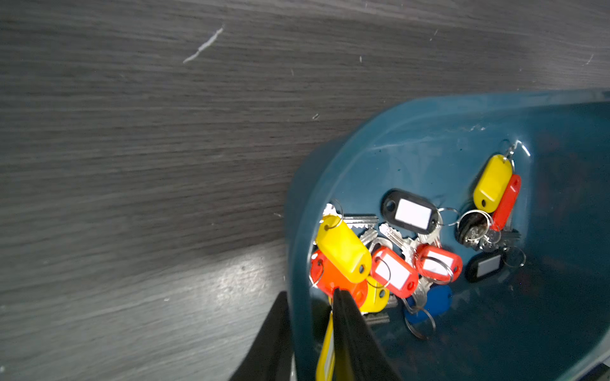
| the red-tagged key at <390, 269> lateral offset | 5.0 cm to the right. |
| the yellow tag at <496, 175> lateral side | Right. |
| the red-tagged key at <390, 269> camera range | 12.9 cm. |
